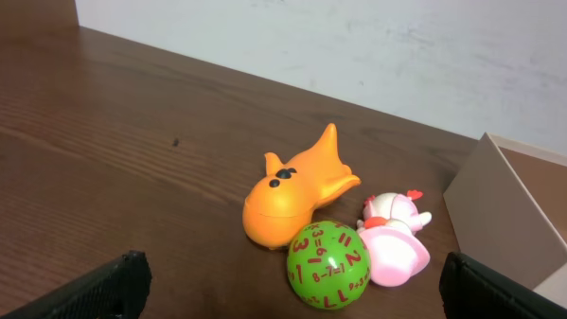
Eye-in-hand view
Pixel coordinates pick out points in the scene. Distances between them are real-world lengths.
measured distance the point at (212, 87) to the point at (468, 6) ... 42.9 centimetres
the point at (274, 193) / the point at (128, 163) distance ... 18.8 centimetres
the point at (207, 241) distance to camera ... 27.9 centimetres
